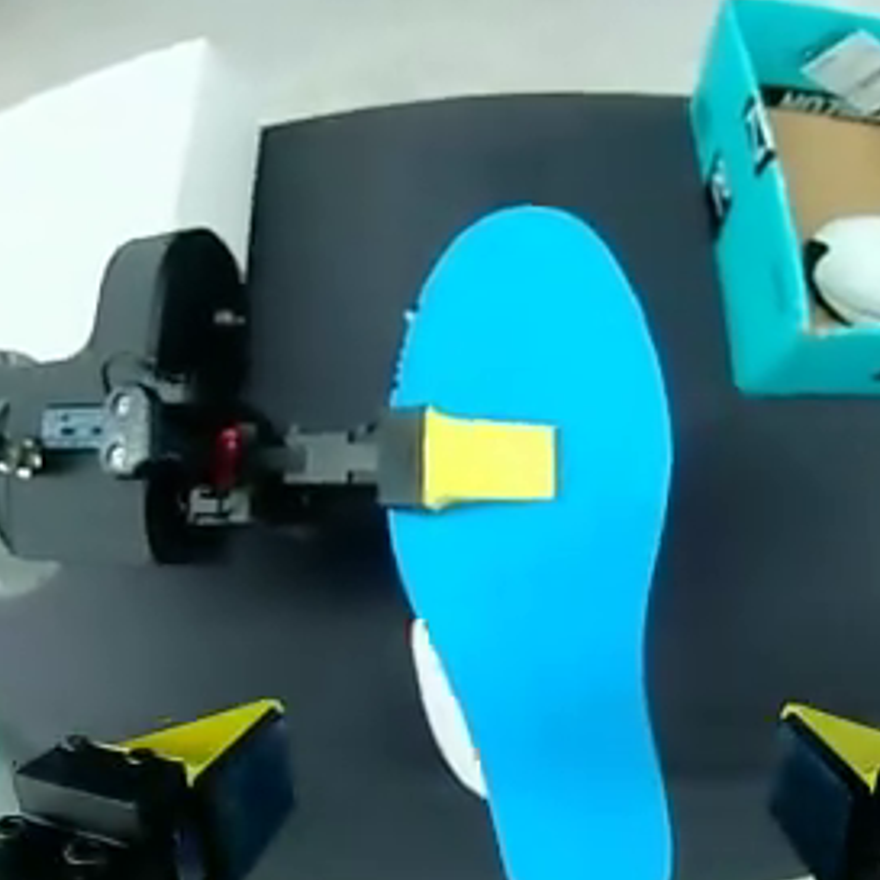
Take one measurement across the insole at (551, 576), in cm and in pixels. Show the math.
Actual size ≈ 7.7 cm
Opposite edges: (401, 578), (653, 576)
Apparent size = √((653 - 401)² + (578 - 576)²) = 252 px
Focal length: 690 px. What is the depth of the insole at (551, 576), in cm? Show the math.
Depth = focal length × actual size / apparent size = 690 × 7.7 / 252 = 21.1 cm
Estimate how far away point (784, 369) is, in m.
0.451
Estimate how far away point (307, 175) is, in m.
0.558
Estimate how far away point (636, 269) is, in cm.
54.3
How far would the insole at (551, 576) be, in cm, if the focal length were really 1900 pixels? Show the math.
Depth = focal length × actual size / apparent size = 1900 × 7.7 / 252 = 58.1 cm
